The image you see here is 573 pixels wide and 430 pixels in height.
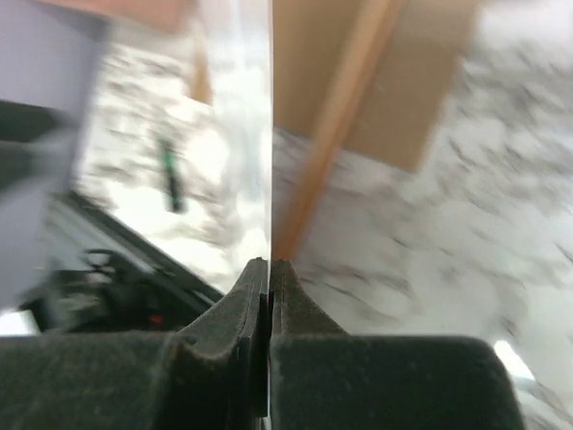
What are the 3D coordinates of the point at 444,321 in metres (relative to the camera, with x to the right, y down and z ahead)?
(0.138, 0.093, 0.329)

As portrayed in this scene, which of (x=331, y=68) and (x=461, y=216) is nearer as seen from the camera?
(x=461, y=216)

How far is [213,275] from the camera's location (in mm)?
466

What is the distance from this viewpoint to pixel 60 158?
25.25 inches

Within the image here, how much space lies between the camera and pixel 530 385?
0.970 feet

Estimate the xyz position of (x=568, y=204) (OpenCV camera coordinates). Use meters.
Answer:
(0.214, -0.008, 0.284)

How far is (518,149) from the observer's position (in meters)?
0.301

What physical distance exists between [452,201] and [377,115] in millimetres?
105

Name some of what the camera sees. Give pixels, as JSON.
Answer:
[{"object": "sheet", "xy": [267, 126]}]

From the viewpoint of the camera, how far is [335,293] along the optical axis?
38.3 centimetres

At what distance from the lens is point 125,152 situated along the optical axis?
1.818 ft

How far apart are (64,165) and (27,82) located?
0.143 metres

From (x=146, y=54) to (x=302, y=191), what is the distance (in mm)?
319

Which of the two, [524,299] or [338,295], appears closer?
[524,299]

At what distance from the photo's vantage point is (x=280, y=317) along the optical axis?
0.087 m

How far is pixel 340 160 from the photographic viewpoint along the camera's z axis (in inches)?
14.95

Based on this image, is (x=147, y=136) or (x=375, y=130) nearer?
(x=375, y=130)

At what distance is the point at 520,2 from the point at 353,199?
0.687 feet
